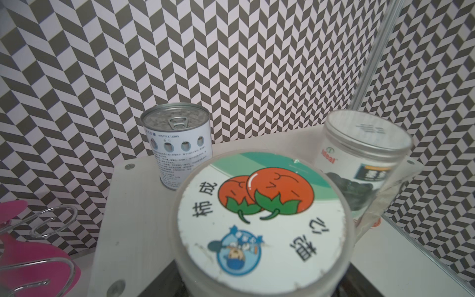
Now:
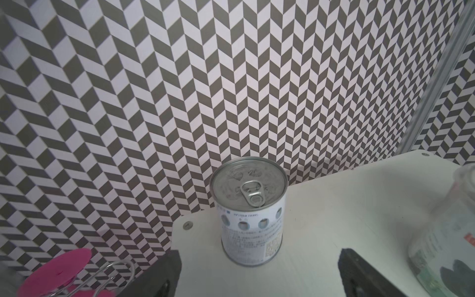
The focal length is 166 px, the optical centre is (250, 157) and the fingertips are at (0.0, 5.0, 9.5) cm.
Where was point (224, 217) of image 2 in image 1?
[152, 141]
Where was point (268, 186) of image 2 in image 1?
[192, 120]
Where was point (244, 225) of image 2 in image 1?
[169, 146]
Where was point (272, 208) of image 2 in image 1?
[192, 133]
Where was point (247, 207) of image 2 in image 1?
[170, 129]
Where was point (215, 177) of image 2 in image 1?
[147, 115]
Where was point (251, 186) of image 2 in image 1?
[178, 120]
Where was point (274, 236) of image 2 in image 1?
[199, 163]
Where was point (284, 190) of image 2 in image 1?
[205, 124]
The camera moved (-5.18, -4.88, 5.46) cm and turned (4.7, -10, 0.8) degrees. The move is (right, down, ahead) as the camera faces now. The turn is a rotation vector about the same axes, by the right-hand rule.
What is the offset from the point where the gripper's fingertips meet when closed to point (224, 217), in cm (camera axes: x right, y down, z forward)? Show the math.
Match in image 1: (152, 141)
Lens distortion: small, but non-square pixels can throw off triangulation
Depth by eye ≈ 14.4 cm
Right of the camera ≈ -2.3 cm
Down from the camera ≈ 4.9 cm
From the fingertips = (right, down, depth) - fingertips = (-2.3, 4.9, 14.4) - (0.0, 5.0, 9.5) = (-2.3, -0.1, 4.9) cm
Would the fingertips close on that exact spot? no
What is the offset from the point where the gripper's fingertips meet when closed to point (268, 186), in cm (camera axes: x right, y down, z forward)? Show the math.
Match in image 1: (192, 120)
Lens distortion: small, but non-square pixels can throw off triangulation
Depth by eye ≈ 15.5 cm
Right of the camera ≈ 1.7 cm
Down from the camera ≈ 2.5 cm
From the fingertips = (right, down, depth) - fingertips = (1.7, 2.5, 15.5) - (0.0, 5.0, 9.5) = (1.7, -2.5, 6.0) cm
Would the fingertips close on that exact spot? no
